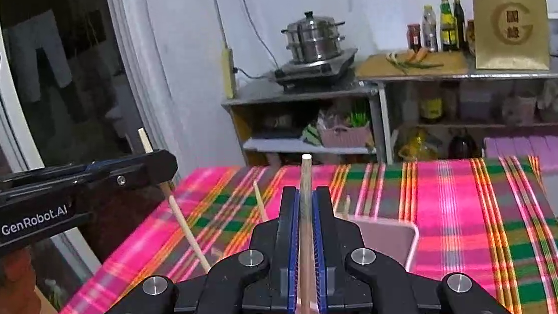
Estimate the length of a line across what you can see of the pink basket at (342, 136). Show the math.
Actual span: about 21.2 cm
Opposite edges: (321, 138), (370, 135)
Span in pixels = sqrt((370 - 321)^2 + (138 - 135)^2) = 49 px
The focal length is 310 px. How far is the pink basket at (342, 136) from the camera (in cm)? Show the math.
Distance from the camera = focal length * actual span / span in pixels = 310 * 21.2 / 49 = 134.1 cm
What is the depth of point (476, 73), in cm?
95.2
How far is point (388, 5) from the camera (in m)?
1.41
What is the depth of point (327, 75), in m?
1.20
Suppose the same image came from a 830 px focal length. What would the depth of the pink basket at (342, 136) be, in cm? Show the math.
Distance from the camera = focal length * actual span / span in pixels = 830 * 21.2 / 49 = 359.1 cm
